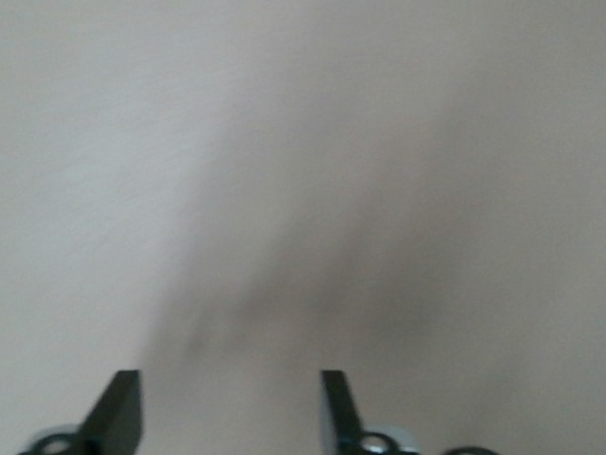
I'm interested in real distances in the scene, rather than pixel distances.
the spot at <479, 222> → the spot at <306, 420> length ... 106 mm
3D distance between the spot at <370, 107> and the spot at <367, 288> ... 72 mm
the spot at <538, 335> / the spot at <80, 167> distance ... 196 mm
measured depth of the spot at <306, 420> ... 212 mm
the spot at <538, 335> camera distance ... 222 mm
